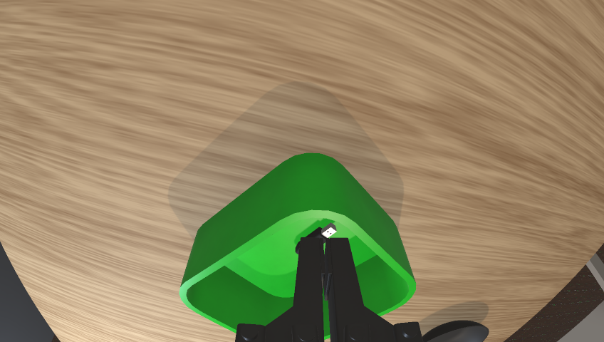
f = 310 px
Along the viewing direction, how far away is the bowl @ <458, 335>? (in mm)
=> 447
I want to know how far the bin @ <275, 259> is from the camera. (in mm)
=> 315
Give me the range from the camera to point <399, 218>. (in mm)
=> 291
